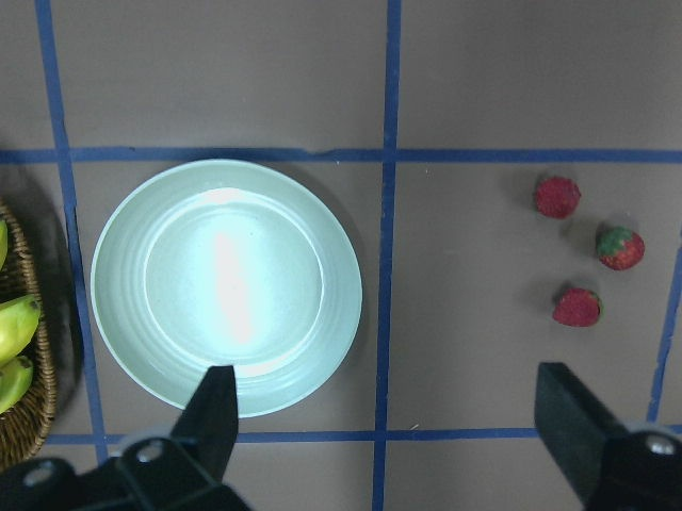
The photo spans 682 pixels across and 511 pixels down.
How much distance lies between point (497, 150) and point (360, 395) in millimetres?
225

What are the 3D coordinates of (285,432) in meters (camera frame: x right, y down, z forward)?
(-0.055, 0.153, 0.425)

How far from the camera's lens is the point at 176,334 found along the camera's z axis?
0.388m

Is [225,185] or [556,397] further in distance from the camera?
[225,185]

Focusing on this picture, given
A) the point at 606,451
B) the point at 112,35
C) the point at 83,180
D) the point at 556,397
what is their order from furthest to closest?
the point at 83,180
the point at 112,35
the point at 556,397
the point at 606,451

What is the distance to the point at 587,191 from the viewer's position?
380 millimetres

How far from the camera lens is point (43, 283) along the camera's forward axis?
15.05 inches

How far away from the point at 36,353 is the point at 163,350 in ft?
0.283

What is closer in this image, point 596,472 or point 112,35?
point 596,472

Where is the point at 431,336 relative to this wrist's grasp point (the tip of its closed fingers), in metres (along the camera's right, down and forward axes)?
(0.055, 0.029, 0.248)

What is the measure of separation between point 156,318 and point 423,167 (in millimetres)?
234

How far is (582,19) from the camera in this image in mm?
347

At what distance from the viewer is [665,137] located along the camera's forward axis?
371 mm

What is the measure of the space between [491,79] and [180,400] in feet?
1.096

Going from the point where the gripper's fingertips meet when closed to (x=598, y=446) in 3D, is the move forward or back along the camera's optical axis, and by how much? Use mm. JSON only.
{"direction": "back", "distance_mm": 51}

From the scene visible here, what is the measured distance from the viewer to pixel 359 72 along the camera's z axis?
1.150 feet

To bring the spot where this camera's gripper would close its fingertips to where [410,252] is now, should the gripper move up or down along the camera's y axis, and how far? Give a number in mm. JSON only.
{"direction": "up", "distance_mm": 39}

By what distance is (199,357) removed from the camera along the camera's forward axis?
393 mm

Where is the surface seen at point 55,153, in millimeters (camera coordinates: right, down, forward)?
(-211, -72, 357)

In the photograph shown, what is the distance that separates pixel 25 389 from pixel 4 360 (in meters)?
0.037

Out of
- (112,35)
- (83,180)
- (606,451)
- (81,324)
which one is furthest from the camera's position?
(81,324)

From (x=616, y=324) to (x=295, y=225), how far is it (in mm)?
275

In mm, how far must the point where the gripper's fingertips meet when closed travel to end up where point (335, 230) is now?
209

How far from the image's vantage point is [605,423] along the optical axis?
11.0 cm

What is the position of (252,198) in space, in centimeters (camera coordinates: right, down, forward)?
(-7.1, -4.0, 36.2)

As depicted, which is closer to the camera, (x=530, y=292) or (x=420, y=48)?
(x=420, y=48)

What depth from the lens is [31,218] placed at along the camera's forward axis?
1.210ft
